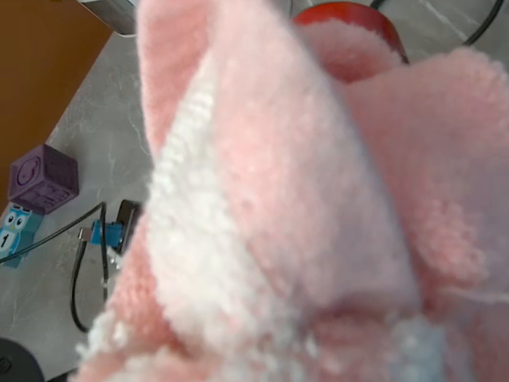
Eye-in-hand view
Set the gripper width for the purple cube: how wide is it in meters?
Approximately 0.087 m.
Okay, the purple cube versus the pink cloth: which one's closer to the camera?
The pink cloth, it seems.
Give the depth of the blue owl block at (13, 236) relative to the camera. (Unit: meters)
Around 0.530 m.
